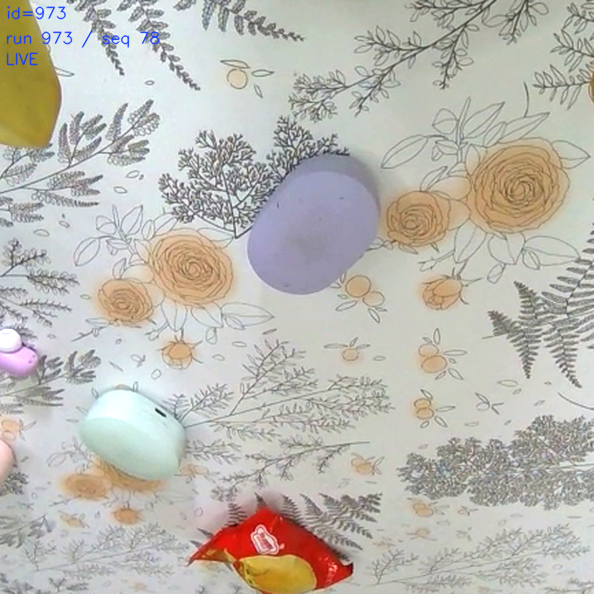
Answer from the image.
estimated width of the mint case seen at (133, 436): 58 millimetres
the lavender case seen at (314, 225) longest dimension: 61 millimetres
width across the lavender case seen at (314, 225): 41 millimetres
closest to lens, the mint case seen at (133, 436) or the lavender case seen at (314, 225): the lavender case
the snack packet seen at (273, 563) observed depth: 356 millimetres
